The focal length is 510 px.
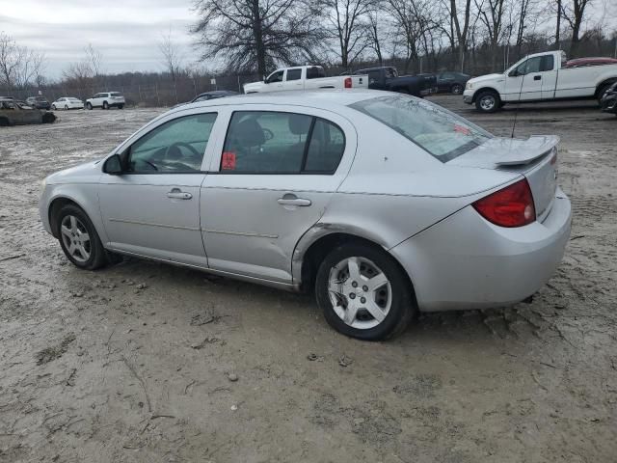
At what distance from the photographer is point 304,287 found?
11.8 feet

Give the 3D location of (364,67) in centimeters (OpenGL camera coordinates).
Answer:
(509, 1485, -4597)

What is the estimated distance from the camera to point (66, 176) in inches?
193

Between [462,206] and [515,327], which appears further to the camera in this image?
[515,327]

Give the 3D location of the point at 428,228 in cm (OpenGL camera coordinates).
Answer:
(69, 2, -292)

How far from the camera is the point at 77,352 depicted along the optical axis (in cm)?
353

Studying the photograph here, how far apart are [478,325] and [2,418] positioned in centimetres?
300

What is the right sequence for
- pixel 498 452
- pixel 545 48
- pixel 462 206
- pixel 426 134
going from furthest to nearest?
pixel 545 48 → pixel 426 134 → pixel 462 206 → pixel 498 452

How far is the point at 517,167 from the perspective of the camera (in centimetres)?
298

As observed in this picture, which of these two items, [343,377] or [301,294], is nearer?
[343,377]

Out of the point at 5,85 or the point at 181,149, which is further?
the point at 5,85

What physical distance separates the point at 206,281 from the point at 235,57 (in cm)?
3798

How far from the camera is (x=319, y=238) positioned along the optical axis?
10.9 feet

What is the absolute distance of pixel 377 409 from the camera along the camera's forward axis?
2752mm

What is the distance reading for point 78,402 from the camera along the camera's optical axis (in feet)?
9.75

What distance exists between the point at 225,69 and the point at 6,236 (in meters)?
36.6

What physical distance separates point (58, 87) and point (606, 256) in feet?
237

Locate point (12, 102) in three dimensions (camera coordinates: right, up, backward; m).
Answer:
(-17.05, 7.40, -29.27)

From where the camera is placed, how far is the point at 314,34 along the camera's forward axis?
129ft

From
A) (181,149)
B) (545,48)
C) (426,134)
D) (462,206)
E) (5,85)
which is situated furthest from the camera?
(5,85)

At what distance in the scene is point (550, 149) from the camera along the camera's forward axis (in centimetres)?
333

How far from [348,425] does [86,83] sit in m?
69.2

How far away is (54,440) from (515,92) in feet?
58.4
